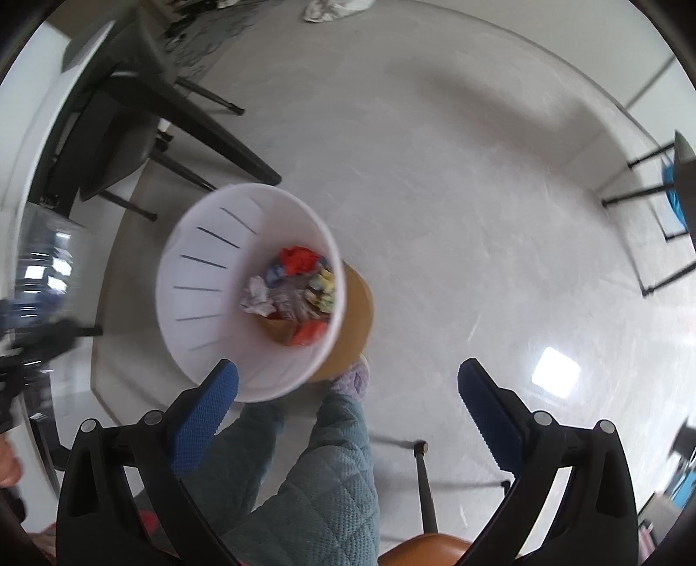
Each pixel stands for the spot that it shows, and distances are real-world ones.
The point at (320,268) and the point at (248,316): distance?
about 161 mm
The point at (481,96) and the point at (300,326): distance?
about 1010 mm
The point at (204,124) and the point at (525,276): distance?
about 939 mm
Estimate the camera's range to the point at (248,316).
about 466 mm
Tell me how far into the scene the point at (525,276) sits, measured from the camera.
about 681 mm
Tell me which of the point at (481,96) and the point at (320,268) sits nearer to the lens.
the point at (320,268)
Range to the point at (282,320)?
about 440 mm
